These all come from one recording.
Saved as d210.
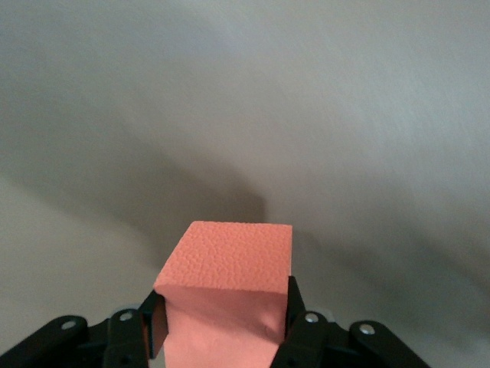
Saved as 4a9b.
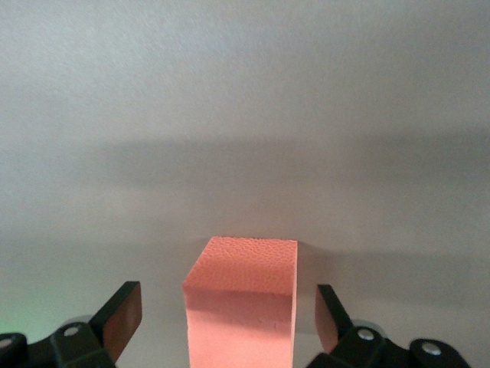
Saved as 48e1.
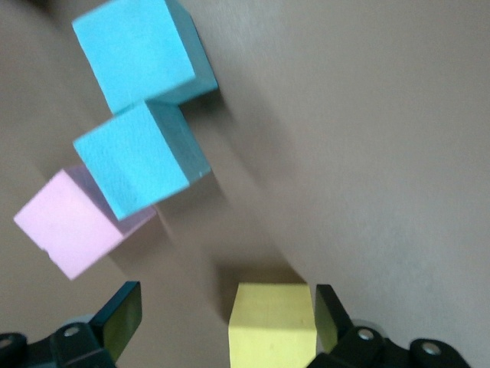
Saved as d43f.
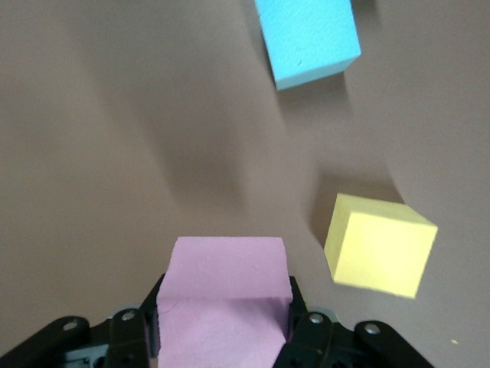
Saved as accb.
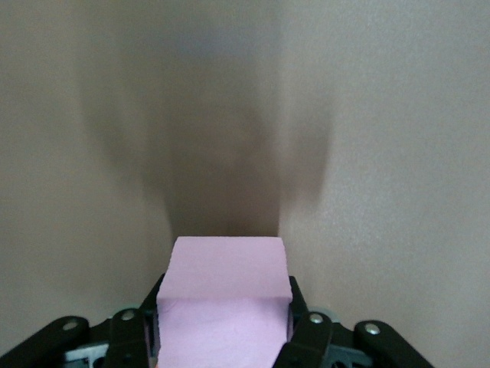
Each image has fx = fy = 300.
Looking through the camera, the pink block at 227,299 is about 122 mm away.
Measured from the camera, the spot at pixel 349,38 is 150 mm away.
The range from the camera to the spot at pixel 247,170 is 178 mm.
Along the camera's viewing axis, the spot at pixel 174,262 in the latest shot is 143 mm out.
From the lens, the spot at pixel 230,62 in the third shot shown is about 228 mm away.
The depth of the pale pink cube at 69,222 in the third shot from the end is 210 mm.
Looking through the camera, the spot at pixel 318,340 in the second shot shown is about 219 mm away.
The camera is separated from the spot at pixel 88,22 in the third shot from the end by 178 mm.
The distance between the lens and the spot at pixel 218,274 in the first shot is 131 mm.
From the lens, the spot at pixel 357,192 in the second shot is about 179 mm away.
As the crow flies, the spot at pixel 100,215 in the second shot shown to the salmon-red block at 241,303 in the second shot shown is 135 mm.
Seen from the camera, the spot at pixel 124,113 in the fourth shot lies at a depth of 286 mm.
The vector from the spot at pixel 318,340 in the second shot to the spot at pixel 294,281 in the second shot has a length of 92 mm.
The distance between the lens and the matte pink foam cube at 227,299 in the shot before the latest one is 120 mm.
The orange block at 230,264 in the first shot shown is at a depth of 136 mm.
